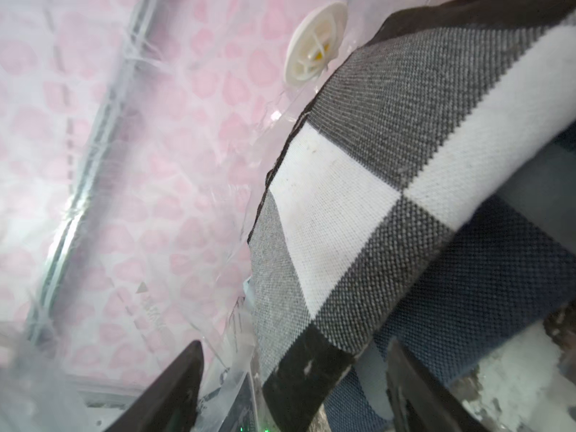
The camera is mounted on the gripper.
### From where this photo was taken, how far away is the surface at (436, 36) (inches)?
From the viewpoint of this photo, the surface at (436, 36) is 5.3 in away.

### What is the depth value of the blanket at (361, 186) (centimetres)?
From the lens, the blanket at (361, 186) is about 13.4 cm away.

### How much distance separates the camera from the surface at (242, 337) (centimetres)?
The camera sees the surface at (242, 337) at a depth of 53.0 cm.

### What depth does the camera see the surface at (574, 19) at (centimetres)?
The estimated depth of the surface at (574, 19) from the camera is 8.7 cm.

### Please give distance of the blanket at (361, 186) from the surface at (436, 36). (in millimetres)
In the real scene, the blanket at (361, 186) and the surface at (436, 36) are separated by 89 mm, point to point.

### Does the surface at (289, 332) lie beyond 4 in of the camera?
yep

